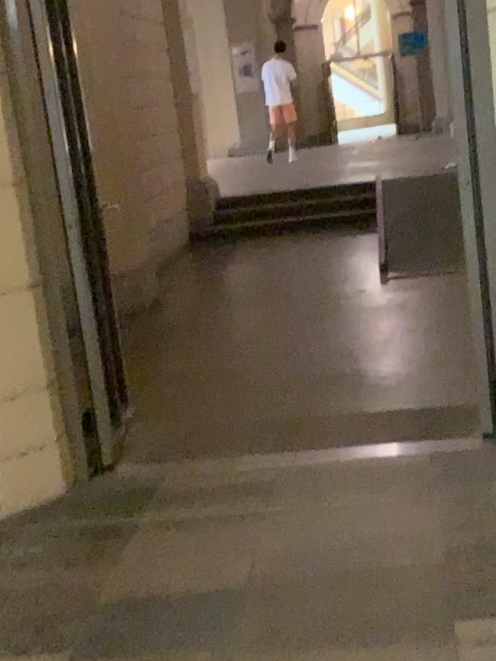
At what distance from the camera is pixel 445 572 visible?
3520mm

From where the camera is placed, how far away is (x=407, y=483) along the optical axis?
4346 millimetres

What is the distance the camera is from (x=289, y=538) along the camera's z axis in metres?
3.93

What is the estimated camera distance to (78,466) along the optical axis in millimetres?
4848

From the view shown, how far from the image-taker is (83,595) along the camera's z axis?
3.68 metres
